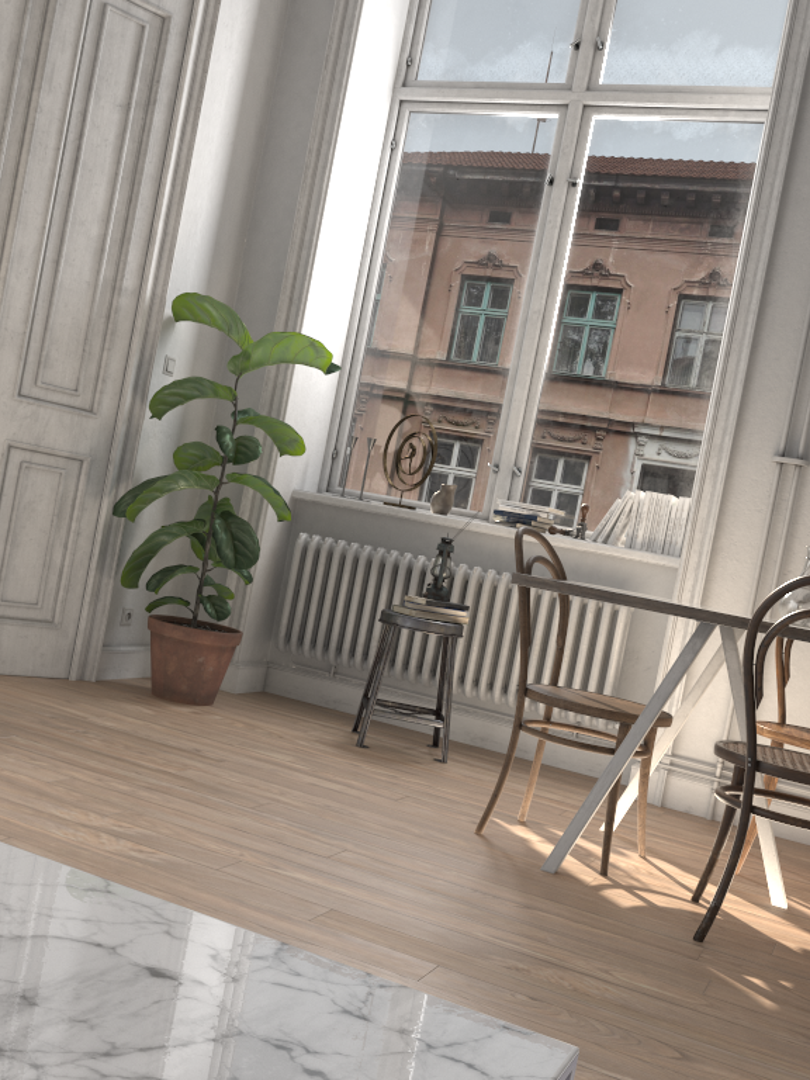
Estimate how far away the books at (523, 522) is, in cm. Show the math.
Endpoints: (495, 519), (550, 524)
Real size ≈ 23.8 cm
Size in the image = √((550 - 495)² + (524 - 519)²) = 55 px
Focal length ≈ 1250 px
Depth = focal length · real size / size in the image = 1250 · 23.8 / 55 = 540.9 cm
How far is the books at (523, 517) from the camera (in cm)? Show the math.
Endpoints: (493, 514), (552, 522)
Real size ≈ 25.8 cm
Size in the image = √((552 - 493)² + (522 - 514)²) = 60 px
Depth = focal length · real size / size in the image = 1250 · 25.8 / 60 = 537.5 cm
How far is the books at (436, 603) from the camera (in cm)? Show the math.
Endpoints: (403, 600), (469, 607)
Real size ≈ 26.1 cm
Size in the image = √((469 - 403)² + (607 - 600)²) = 66 px
Depth = focal length · real size / size in the image = 1250 · 26.1 / 66 = 494.3 cm
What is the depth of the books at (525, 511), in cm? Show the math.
Endpoints: (494, 508), (550, 513)
Real size ≈ 23.9 cm
Size in the image = √((550 - 494)² + (513 - 508)²) = 56 px
Depth = focal length · real size / size in the image = 1250 · 23.9 / 56 = 533.5 cm
